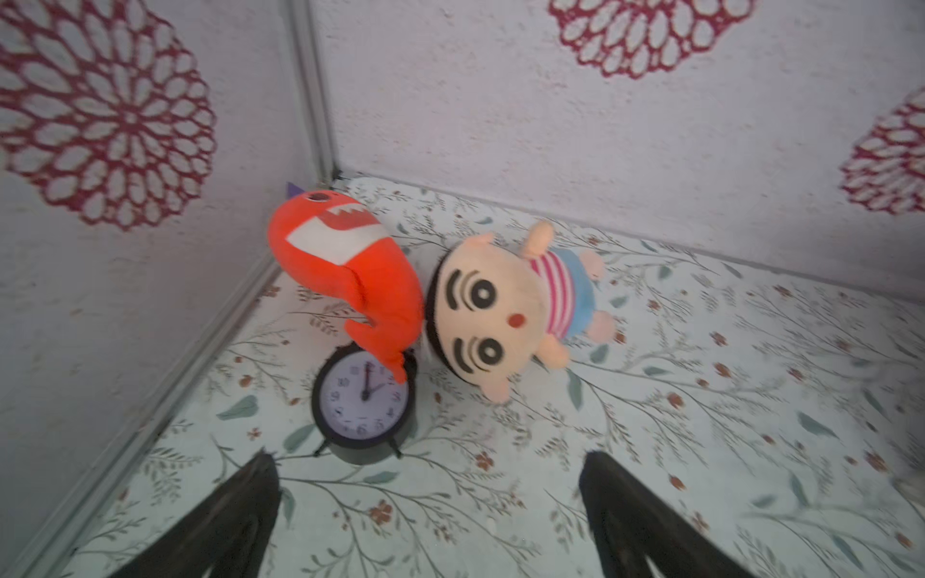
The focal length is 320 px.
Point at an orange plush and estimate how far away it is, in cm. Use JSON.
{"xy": [345, 275], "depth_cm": 28.3}
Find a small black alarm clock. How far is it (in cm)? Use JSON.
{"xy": [362, 400], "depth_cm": 25.5}
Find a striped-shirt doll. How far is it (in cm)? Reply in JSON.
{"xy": [499, 304], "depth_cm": 24.7}
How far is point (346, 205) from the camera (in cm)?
31.4
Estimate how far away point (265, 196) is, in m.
0.430
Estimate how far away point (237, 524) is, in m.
0.074
